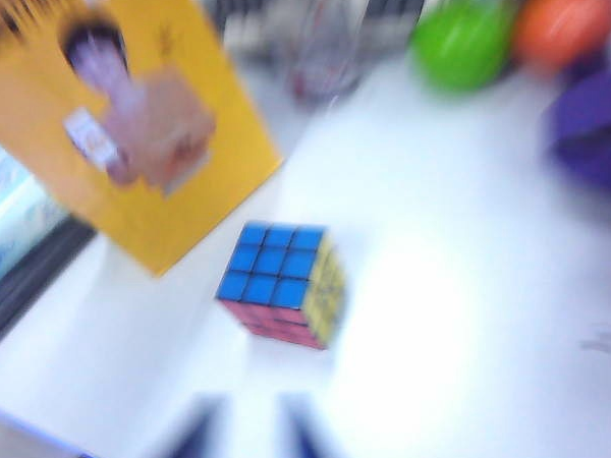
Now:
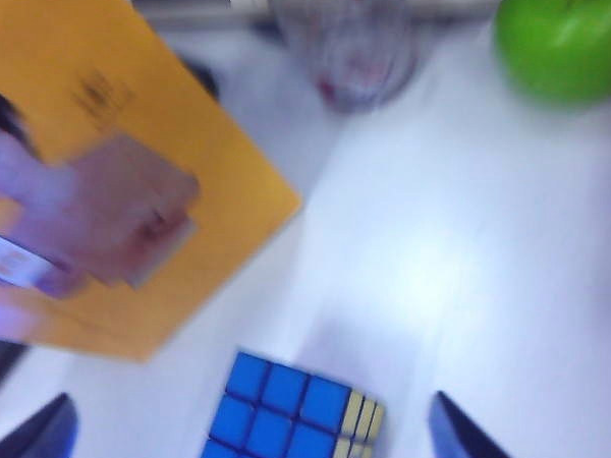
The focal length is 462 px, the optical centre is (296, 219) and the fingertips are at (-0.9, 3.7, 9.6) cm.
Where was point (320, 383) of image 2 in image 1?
[303, 229]
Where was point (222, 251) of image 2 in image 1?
[223, 189]
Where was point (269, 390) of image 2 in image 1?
[269, 237]
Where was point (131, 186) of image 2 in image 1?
[177, 112]
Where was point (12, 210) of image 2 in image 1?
[107, 106]
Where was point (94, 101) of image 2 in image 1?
[168, 47]
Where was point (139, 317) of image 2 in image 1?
[162, 227]
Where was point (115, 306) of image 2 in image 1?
[149, 211]
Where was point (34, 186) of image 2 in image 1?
[122, 94]
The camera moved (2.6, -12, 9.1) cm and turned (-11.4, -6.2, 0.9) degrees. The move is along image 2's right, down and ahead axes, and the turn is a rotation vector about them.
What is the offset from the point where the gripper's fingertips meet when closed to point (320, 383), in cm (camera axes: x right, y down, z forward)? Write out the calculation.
In image 1: (303, 229)
Lens distortion: small
Corrected for the turn = (303, 229) rotated by (11.4, 6.2, -0.9) degrees = (353, 135)
Shift in y = 135 − 383 = -248 px
Pixels from centre = 135 − 219 = -84 px
Depth = (focal length × move down − pixels from centre × move ahead) ÷ shift = (462 × (-12) − (-84) × 9.1) ÷ (-248) = (-5544 − (-764.4)) ÷ (-248) = -4779.6 ÷ (-248) = 19.3 cm
Right of the camera = (x − centre x) × depth ÷ focal length = (320 − 296) × 19.3 ÷ 462 = 1.0 cm
Down from the camera = (y − centre y) × depth ÷ focal length = (383 − 219) × 19.3 ÷ 462 = 6.9 cm
From the fingertips = (right, down, depth) − fingertips = (1.0, 6.9, 19.3) − (-0.9, 3.7, 9.6) = (1.9, 3.2, 9.7) cm
Between the fingers? no
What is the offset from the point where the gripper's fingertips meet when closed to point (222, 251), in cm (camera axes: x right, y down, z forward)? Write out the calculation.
In image 1: (223, 189)
Lens distortion: small
Corrected for the turn = (223, 189) rotated by (11.4, 6.2, -0.9) degrees = (271, 96)
Shift in y = 96 − 251 = -155 px
Pixels from centre = 96 − 219 = -123 px
Depth = (focal length × move down − pixels from centre × move ahead) ÷ shift = (462 × (-12) − (-123) × 9.1) ÷ (-155) = (-5544 − (-1119.3)) ÷ (-155) = -4424.7 ÷ (-155) = 28.5 cm
Right of the camera = (x − centre x) × depth ÷ focal length = (222 − 296) × 28.5 ÷ 462 = -4.6 cm
Down from the camera = (y − centre y) × depth ÷ focal length = (251 − 219) × 28.5 ÷ 462 = 2.0 cm
From the fingertips = (right, down, depth) − fingertips = (-4.6, 2.0, 28.5) − (-0.9, 3.7, 9.6) = (-3.7, -1.7, 18.9) cm
Between the fingers? no
